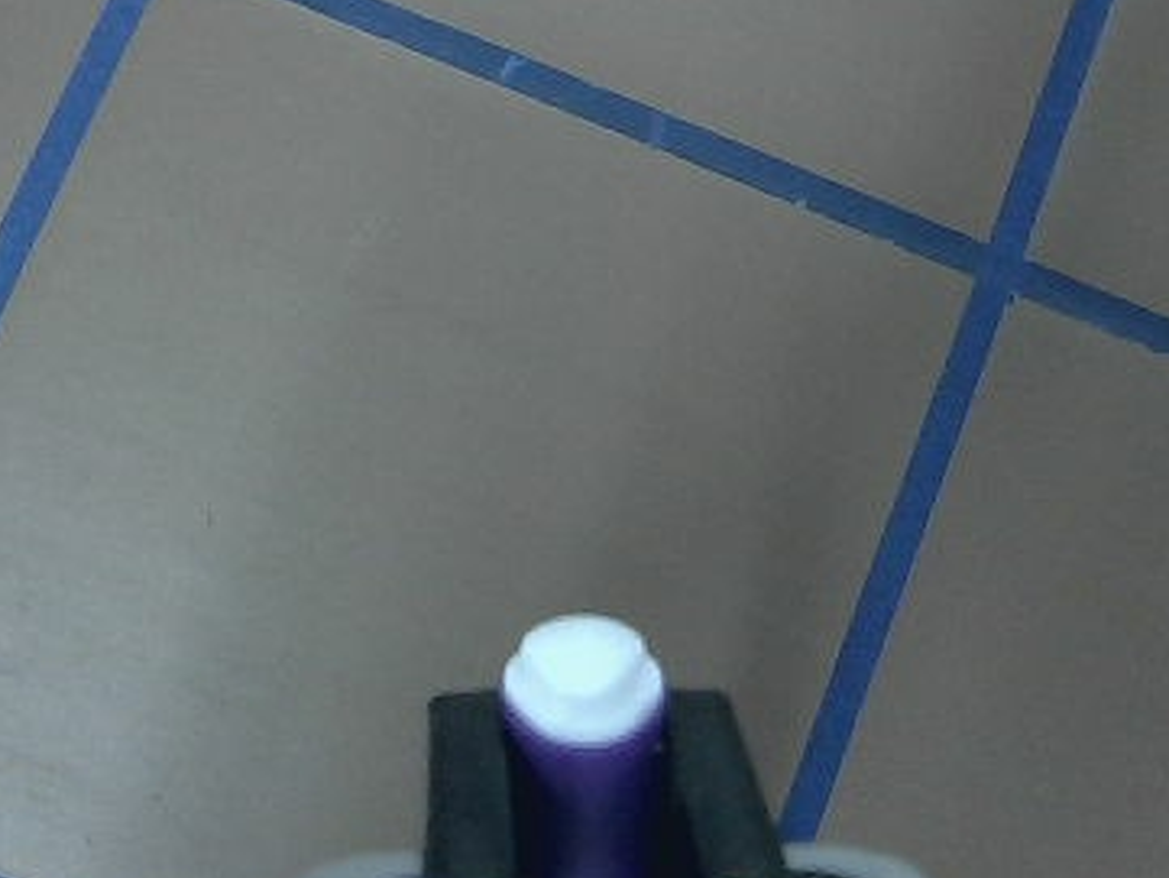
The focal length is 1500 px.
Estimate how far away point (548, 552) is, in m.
0.38
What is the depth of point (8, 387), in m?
0.39
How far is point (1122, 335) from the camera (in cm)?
39.9
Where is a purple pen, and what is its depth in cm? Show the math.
Location: (578, 681)
Edge pixels: (522, 818), (649, 818)
Size in the image = 649 − 522 = 127 px
Real size ≈ 1.1 cm
Depth = focal length × real size ÷ size in the image = 1500 × 1.1 ÷ 127 = 13.0 cm
